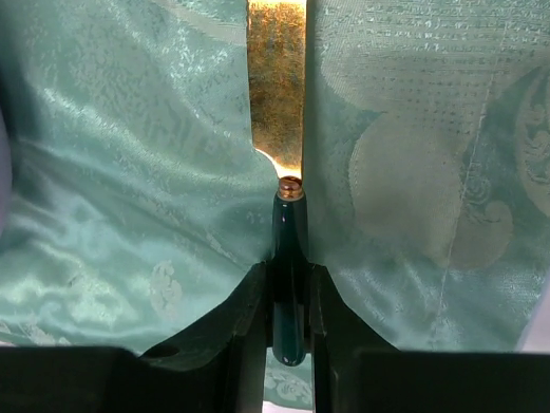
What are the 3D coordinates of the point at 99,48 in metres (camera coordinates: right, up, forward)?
(-0.050, 0.045, 0.124)

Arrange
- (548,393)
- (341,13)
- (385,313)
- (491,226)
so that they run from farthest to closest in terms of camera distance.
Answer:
(385,313)
(491,226)
(341,13)
(548,393)

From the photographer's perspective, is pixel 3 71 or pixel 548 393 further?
pixel 3 71

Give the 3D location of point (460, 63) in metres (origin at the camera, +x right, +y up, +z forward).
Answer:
(0.047, 0.036, 0.101)

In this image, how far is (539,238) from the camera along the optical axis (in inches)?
4.73

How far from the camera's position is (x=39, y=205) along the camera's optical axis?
169 millimetres

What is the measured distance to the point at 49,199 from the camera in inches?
6.51

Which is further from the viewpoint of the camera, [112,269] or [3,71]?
[112,269]

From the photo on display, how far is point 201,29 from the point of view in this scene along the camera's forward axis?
0.114m

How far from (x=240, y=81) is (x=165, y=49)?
0.023 metres

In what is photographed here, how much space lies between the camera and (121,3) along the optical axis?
0.115 meters

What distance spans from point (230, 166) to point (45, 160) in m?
0.070

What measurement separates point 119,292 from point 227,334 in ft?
0.386

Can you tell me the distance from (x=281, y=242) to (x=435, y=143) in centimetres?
5.5

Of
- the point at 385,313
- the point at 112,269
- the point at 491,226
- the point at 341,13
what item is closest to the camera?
the point at 341,13

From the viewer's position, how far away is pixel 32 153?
15.3 cm

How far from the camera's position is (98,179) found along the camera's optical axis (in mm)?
152

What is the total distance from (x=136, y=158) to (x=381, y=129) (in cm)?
8.0

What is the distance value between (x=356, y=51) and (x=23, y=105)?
109mm

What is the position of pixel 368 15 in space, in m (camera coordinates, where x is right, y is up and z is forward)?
(0.023, 0.047, 0.101)

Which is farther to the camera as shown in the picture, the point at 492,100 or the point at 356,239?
the point at 356,239

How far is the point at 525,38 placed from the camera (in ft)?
0.309

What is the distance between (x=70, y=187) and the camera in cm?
15.8
